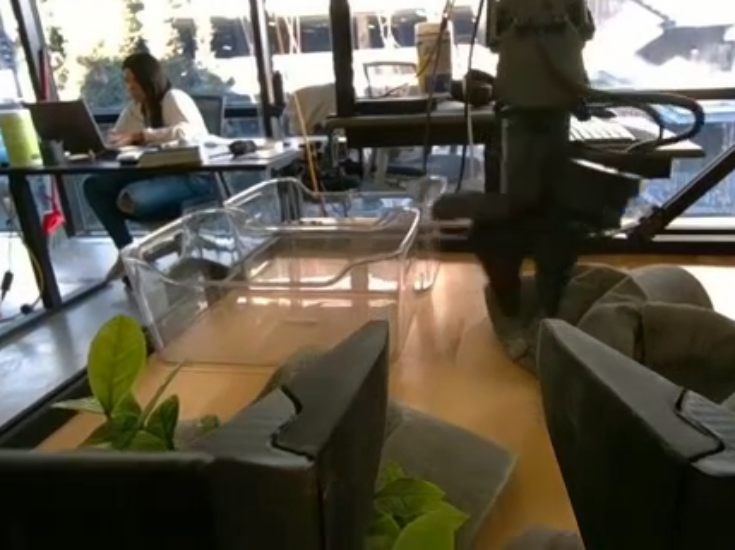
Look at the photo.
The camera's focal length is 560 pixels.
- Depth estimate for the plant at column 418, row 521, please. Round it. Write numbers in words.
- sixteen centimetres
- Does the ray from the fingers go within 3 centimetres of the plant at column 418, row 521?
- no
